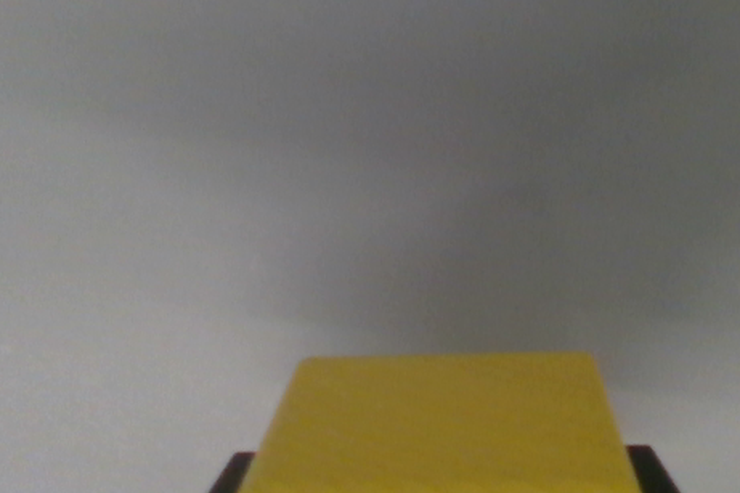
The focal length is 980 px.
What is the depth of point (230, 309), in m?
0.179
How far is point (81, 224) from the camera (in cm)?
17.7
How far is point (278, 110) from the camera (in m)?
0.174
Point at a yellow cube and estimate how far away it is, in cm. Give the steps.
Pixel: (480, 437)
Edge pixels: (265, 437), (620, 437)
Size in the image = 620 - 265 = 355 px
Physical size: about 4.4 cm
Depth = focal length * physical size / size in the image = 980 * 4.4 / 355 = 12.1 cm
